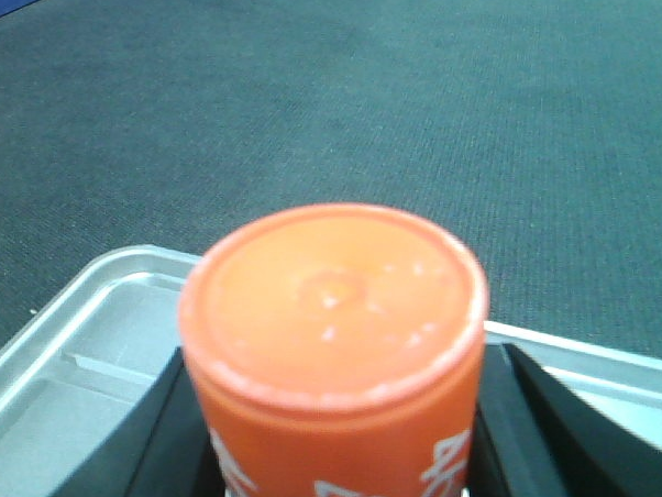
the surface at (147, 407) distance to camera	0.086 meters
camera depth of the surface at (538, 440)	0.081 meters
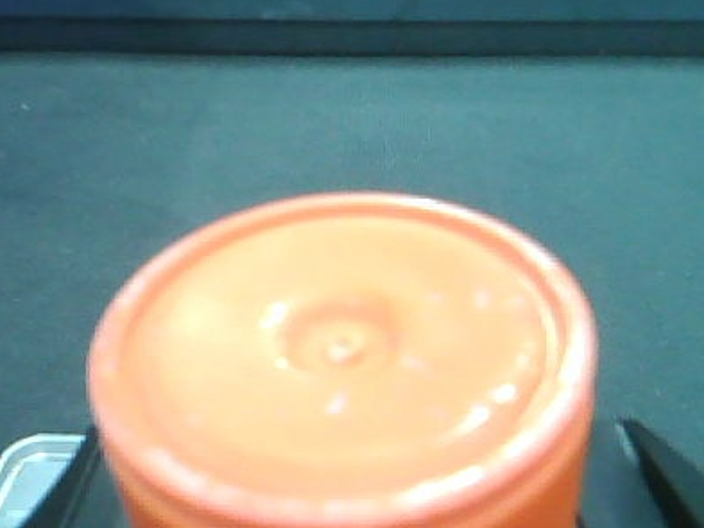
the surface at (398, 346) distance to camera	0.078 meters
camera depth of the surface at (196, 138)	0.825 meters
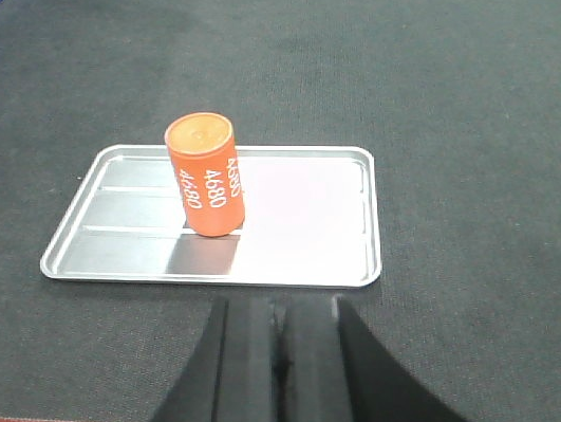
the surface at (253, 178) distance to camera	0.431 meters
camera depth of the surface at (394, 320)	0.338 meters
